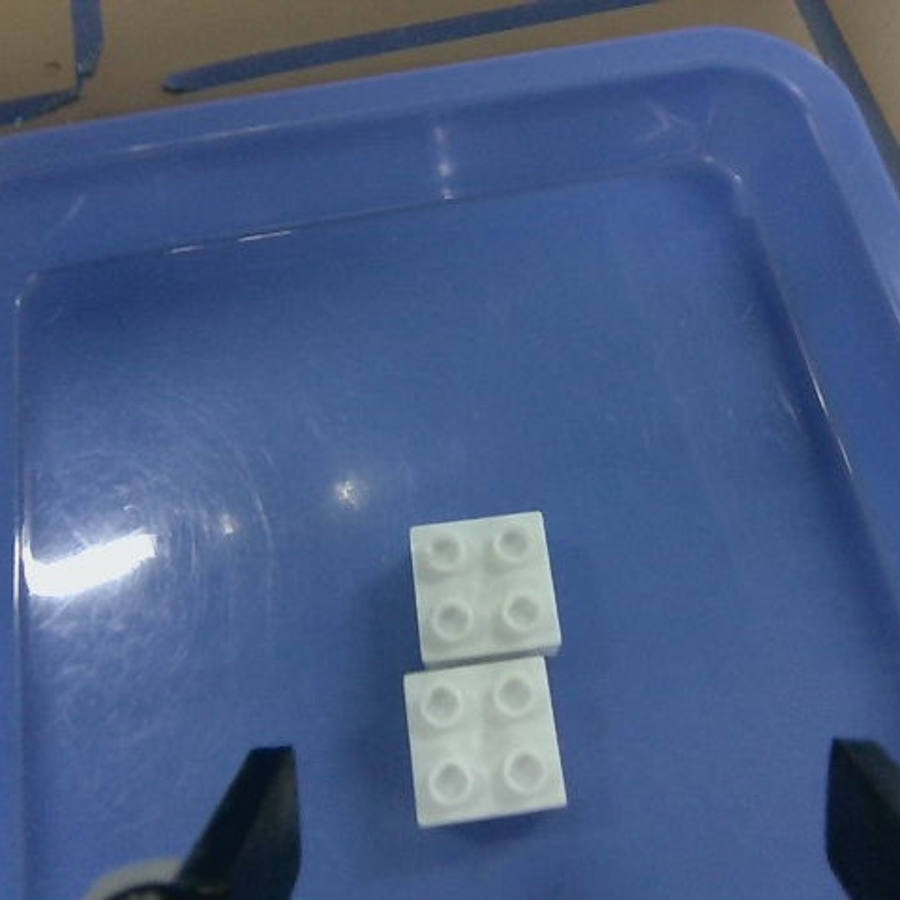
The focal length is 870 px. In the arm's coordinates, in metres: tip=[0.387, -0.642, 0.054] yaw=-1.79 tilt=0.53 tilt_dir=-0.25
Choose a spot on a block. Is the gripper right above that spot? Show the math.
Block: at (479, 720)
Spot straight below the gripper: (547, 774)
Offset right in the image ≈ -0.014 m
Offset up in the image ≈ 0.011 m
Image right, in the arm's axes = (cos(yaw), sin(yaw)) = (cos(-1.79), sin(-1.79)) = (-0.217, -0.976)
Image up, in the arm's axes = (-sin(yaw), cos(yaw)) = (0.976, -0.217)
Move = offset right × image right + offset up × image up = -0.014 × (-0.217, -0.976) + 0.011 × (0.976, -0.217) = (0.014, 0.011) m
Goal = tip + move = (0.387, -0.642) + (0.014, 0.011) = (0.401, -0.631) m
Length of the move = √(0.014² + 0.011²) = 0.018 m
Lined up (within 0.02 m)? 0.018 < 0.02, so yes
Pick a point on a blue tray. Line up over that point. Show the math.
Blue tray: at (608, 285)
Spot straight below the gripper: (547, 774)
Offset right in the image ≈ 0.024 m
Offset up in the image ≈ 0.135 m
Image right, in the arm's axes = (cos(yaw), sin(yaw)) = (cos(-1.79), sin(-1.79)) = (-0.217, -0.976)
Image up, in the arm's axes = (-sin(yaw), cos(yaw)) = (0.976, -0.217)
Move = offset right × image right + offset up × image up = 0.024 × (-0.217, -0.976) + 0.135 × (0.976, -0.217) = (0.127, -0.053) m
Goal = tip + move = (0.387, -0.642) + (0.127, -0.053) = (0.514, -0.695) m
Length of the move = √(0.127² + (-0.053)²) = 0.138 m
Lined up before moving (within 0.02 m)? 0.138 ≥ 0.02, so no
